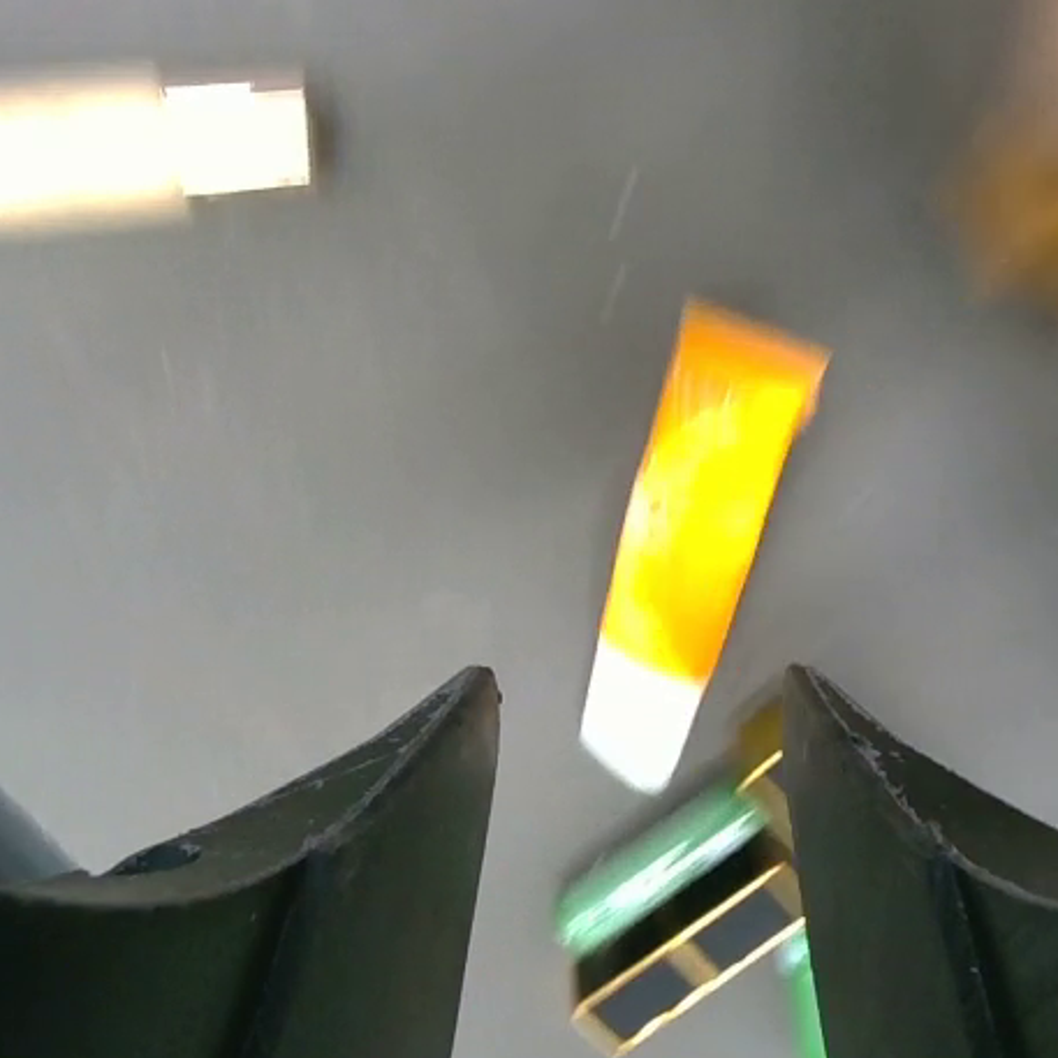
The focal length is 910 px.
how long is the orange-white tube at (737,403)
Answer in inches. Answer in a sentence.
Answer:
The estimate for the length of the orange-white tube at (737,403) is 4.8 inches.
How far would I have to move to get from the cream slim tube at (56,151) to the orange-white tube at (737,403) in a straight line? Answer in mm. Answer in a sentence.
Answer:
The vector from the cream slim tube at (56,151) to the orange-white tube at (737,403) has a length of 158 millimeters.
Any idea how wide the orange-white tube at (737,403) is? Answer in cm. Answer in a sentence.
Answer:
From the image, the width of the orange-white tube at (737,403) is estimated at 3.0 centimeters.
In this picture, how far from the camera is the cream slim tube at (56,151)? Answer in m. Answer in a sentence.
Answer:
The distance between the lens and the cream slim tube at (56,151) is 0.195 meters.
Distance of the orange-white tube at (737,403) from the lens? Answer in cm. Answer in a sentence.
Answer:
Seen from the camera, the orange-white tube at (737,403) lies at a depth of 19.9 centimeters.
